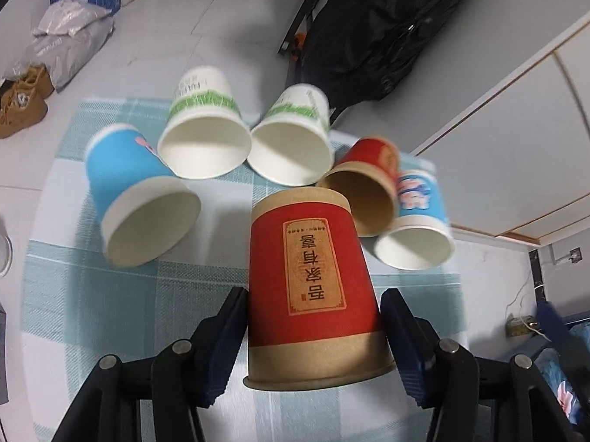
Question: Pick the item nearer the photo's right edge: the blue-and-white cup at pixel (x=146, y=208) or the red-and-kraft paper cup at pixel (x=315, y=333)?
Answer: the red-and-kraft paper cup

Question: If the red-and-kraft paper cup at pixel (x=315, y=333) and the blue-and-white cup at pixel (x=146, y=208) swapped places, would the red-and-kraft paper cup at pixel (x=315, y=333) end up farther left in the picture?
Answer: yes

